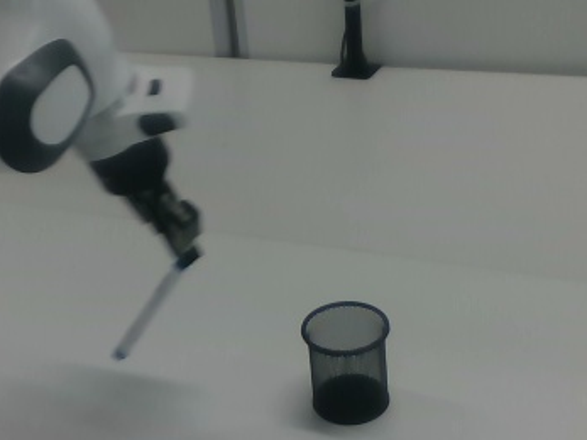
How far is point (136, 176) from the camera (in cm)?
95.1
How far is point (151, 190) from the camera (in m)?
0.966
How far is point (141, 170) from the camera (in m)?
0.949
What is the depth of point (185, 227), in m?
0.978
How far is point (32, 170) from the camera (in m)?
0.833
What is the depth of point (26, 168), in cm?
82.5
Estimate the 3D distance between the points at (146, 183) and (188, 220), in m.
0.054
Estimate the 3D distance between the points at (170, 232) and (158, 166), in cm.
8.6
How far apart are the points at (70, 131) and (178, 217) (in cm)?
17.5
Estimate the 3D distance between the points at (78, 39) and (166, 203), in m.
0.193
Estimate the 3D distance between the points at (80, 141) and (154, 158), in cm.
7.6
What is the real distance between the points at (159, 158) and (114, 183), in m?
0.049
